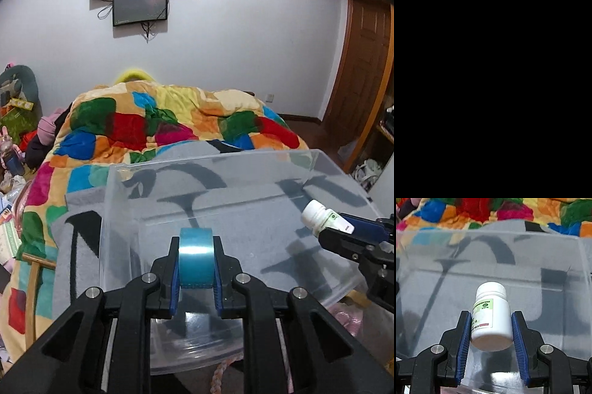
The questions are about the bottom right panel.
Question: gripper aperture needed for the white pill bottle seen at x=491, y=317?
Answer: Approx. 2.8cm.

Question: Guess how far the white pill bottle seen at x=491, y=317 is from the lens.
Answer: Approx. 11.0cm.

